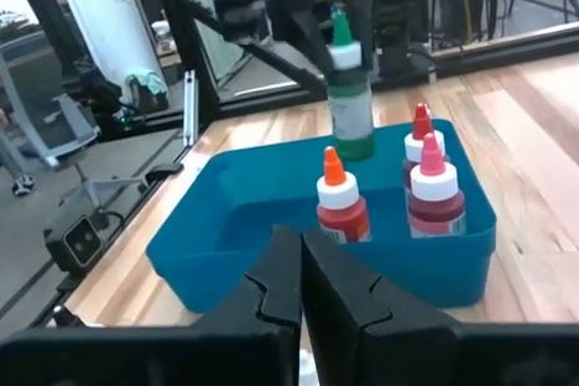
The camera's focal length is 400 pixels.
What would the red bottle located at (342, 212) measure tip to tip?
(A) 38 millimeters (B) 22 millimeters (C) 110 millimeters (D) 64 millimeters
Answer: (D) 64 millimeters
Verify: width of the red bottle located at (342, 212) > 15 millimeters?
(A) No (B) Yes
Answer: (B) Yes
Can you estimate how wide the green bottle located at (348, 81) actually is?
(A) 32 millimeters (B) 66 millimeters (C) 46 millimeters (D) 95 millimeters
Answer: (A) 32 millimeters
